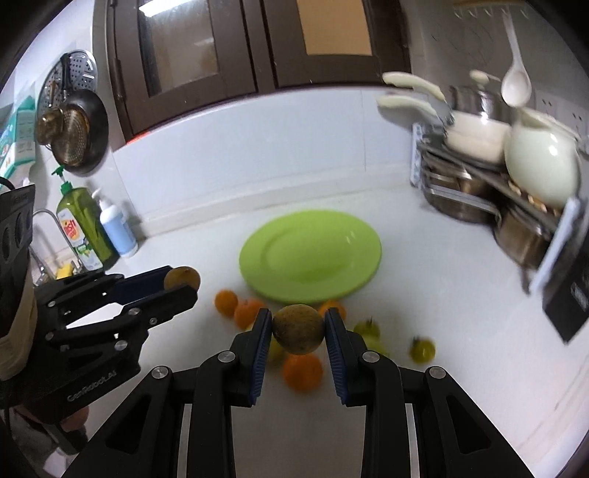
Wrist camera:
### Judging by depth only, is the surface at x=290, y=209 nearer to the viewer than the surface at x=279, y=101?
No

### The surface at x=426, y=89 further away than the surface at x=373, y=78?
No

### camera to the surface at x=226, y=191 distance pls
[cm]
49 centimeters

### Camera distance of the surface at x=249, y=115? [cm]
40 centimeters

